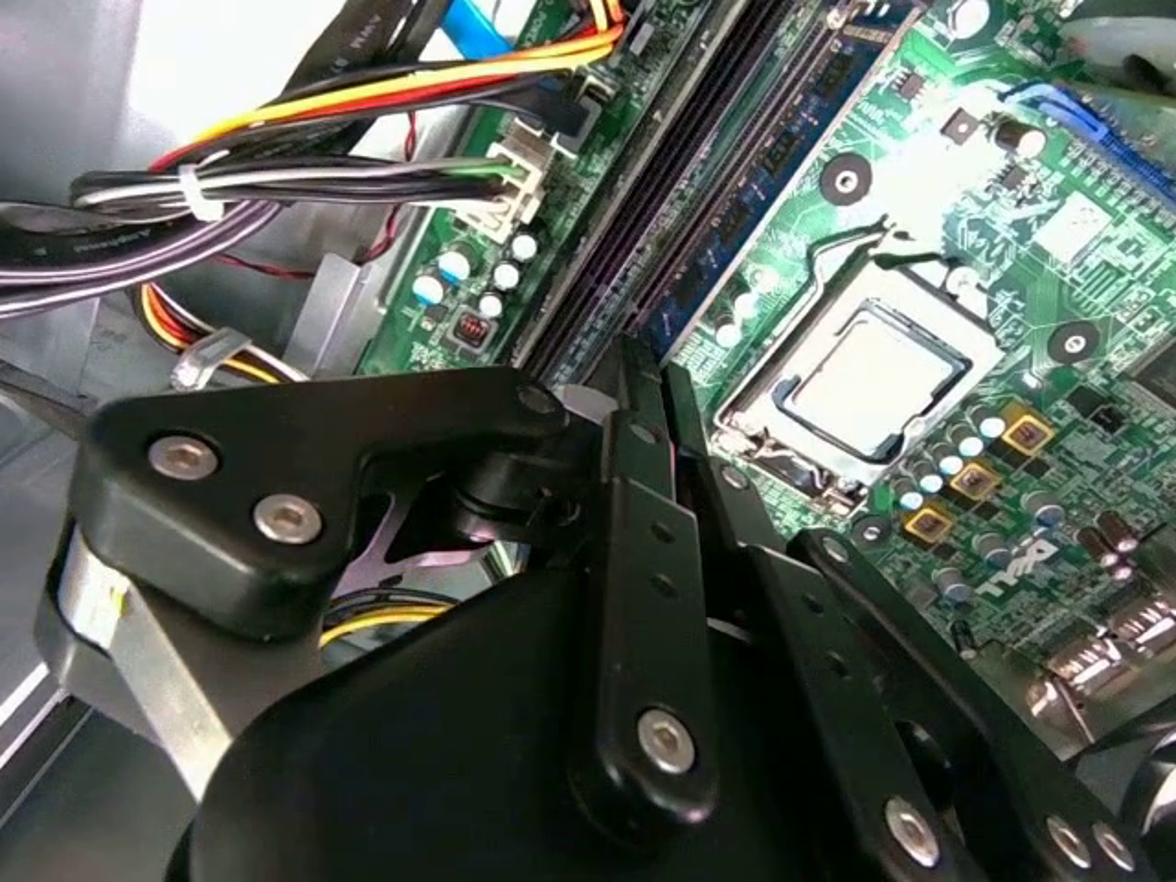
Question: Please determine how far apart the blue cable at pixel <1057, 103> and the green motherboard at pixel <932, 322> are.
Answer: about 5.3 centimeters

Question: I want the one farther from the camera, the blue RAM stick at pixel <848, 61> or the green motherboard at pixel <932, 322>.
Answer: the green motherboard

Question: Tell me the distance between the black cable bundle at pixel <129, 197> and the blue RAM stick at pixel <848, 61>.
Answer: about 14.2 centimeters

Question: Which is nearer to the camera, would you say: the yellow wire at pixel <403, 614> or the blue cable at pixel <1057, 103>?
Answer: the blue cable

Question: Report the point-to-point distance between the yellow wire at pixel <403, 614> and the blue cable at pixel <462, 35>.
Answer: about 14.6 centimeters

